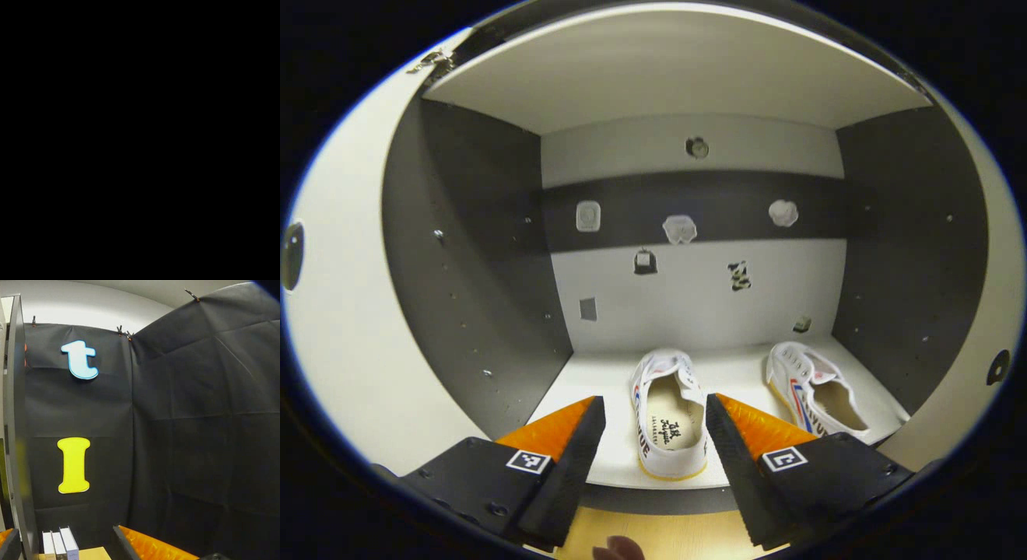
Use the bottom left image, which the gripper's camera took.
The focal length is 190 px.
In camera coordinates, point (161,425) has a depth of 97.9 centimetres.
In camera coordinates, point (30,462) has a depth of 77.2 centimetres.
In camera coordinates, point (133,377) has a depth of 117.9 centimetres.
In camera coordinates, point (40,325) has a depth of 92.5 centimetres.
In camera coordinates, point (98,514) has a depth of 95.4 centimetres.
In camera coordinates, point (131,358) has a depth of 120.8 centimetres.
